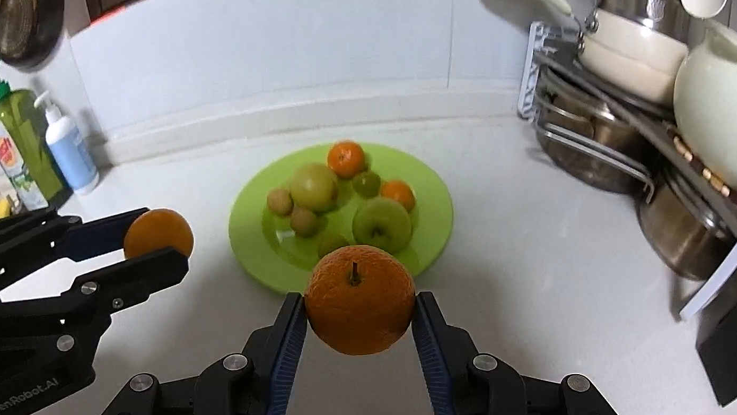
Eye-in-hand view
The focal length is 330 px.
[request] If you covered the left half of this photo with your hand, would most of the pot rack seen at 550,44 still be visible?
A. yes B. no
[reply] A
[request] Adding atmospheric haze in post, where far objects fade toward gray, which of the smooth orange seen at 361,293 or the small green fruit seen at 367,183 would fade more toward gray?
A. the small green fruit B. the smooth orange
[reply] A
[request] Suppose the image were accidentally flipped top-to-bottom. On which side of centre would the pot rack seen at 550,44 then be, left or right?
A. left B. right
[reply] B
